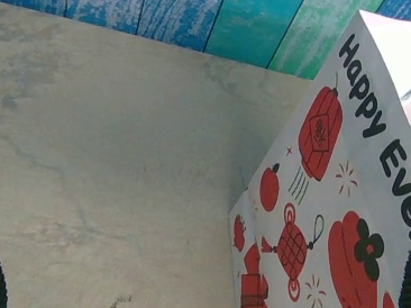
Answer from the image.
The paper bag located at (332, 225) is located 0.181 metres from the end effector's fingertips.
